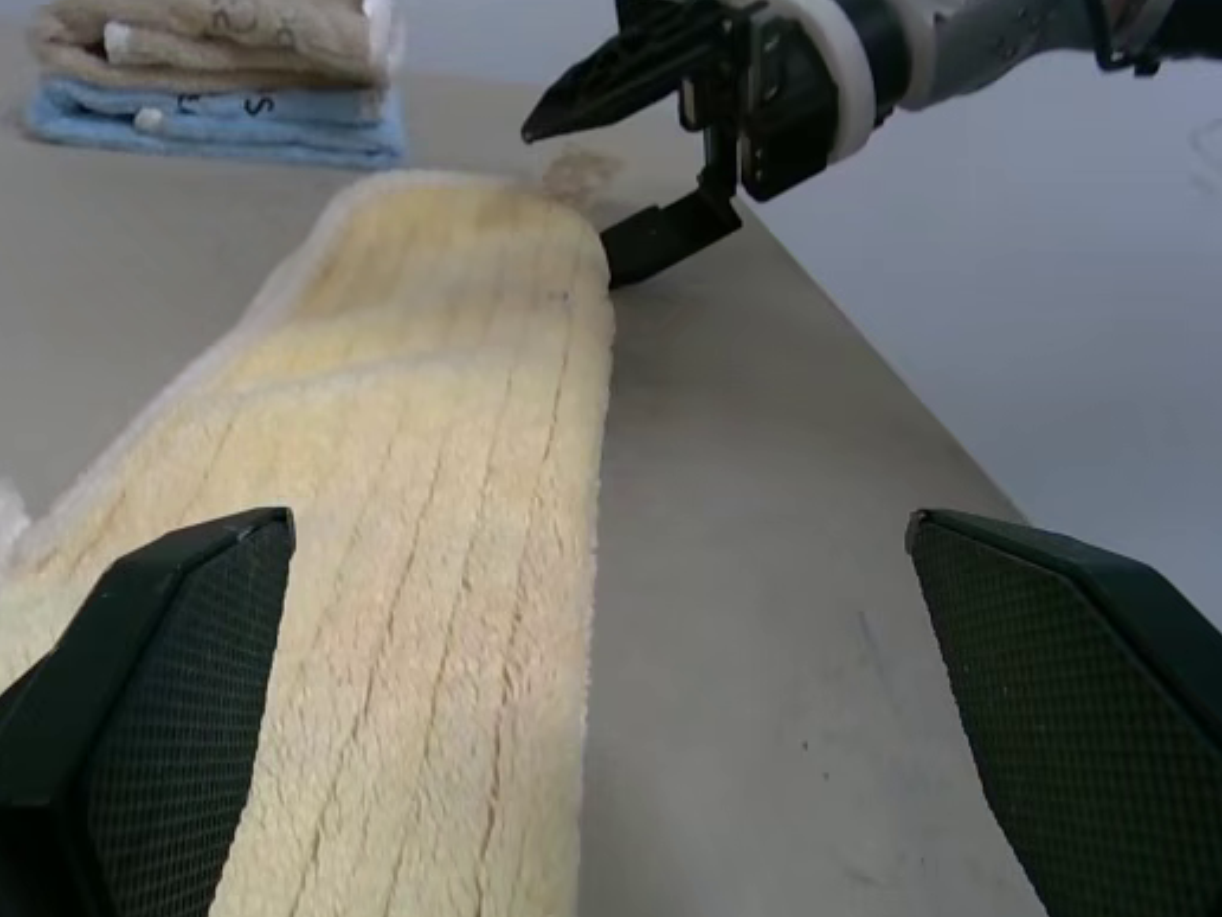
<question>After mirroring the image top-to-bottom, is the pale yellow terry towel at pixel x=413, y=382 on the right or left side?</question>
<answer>Left.</answer>
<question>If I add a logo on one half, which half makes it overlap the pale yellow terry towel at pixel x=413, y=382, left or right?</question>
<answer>Left.</answer>
